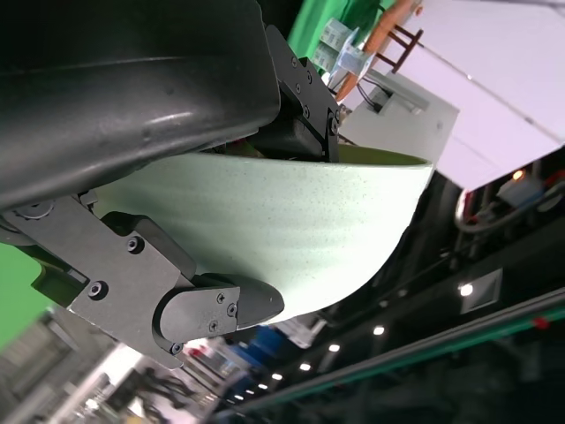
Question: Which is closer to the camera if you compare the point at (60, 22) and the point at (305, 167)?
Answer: The point at (60, 22).

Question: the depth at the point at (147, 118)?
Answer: Approximately 0.067 m.

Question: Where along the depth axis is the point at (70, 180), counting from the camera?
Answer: Approximately 0.064 m.

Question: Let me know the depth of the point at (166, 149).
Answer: Approximately 0.074 m.

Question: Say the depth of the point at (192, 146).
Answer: Approximately 0.079 m.

